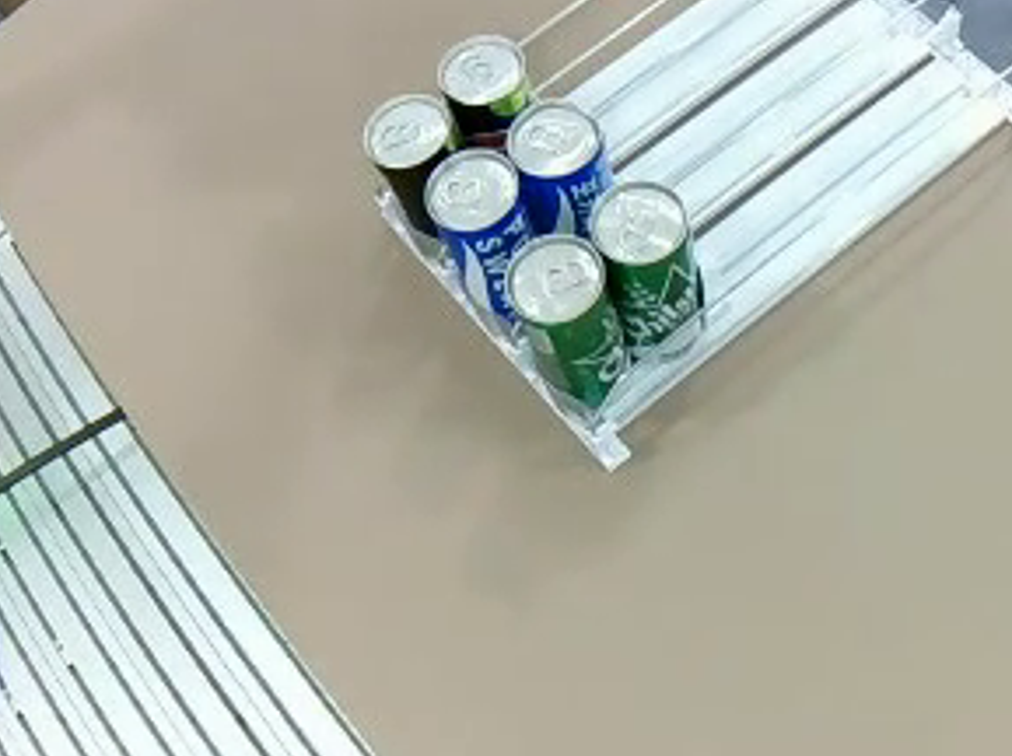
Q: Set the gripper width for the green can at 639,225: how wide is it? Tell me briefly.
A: Somewhere near 48 millimeters.
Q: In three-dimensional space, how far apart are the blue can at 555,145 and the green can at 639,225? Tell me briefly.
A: The distance is about 70 millimeters.
